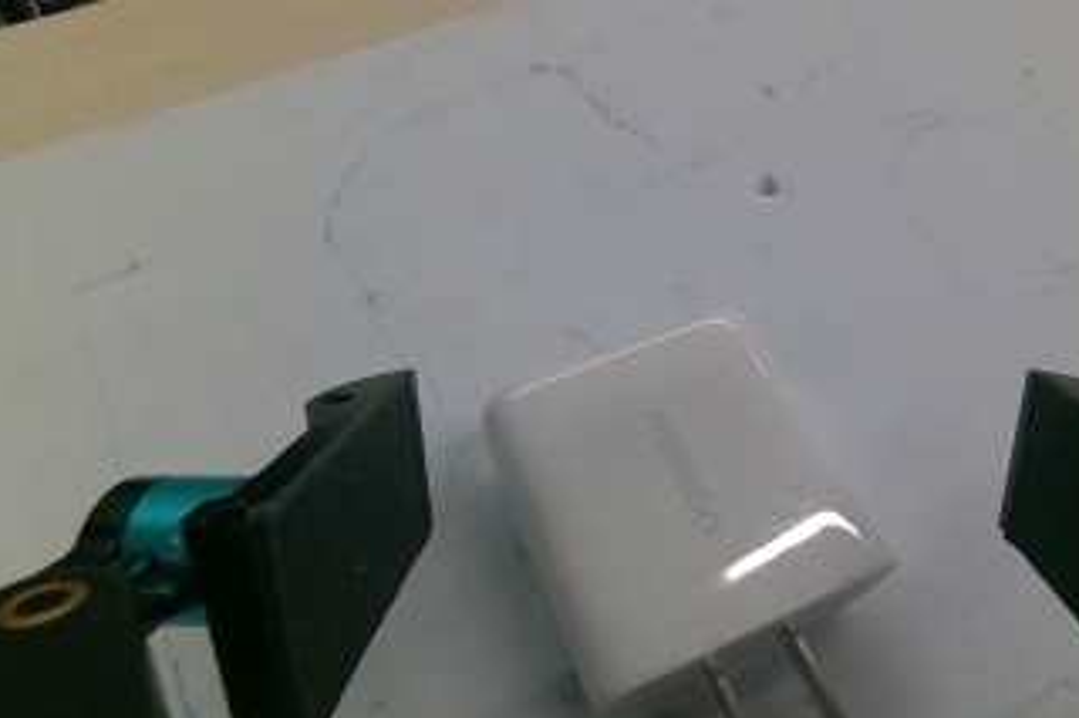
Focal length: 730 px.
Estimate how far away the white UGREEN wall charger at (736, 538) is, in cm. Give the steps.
Physical size ≈ 4.6 cm
Edge pixels: (557, 613), (850, 492)
Size in pixels = √((850 − 557)² + (613 − 492)²) = 317 px
Depth = focal length × physical size / size in pixels = 730 × 4.6 / 317 = 10.6 cm
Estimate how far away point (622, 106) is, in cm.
18.3
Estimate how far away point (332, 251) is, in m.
0.16
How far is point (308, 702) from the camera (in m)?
0.07
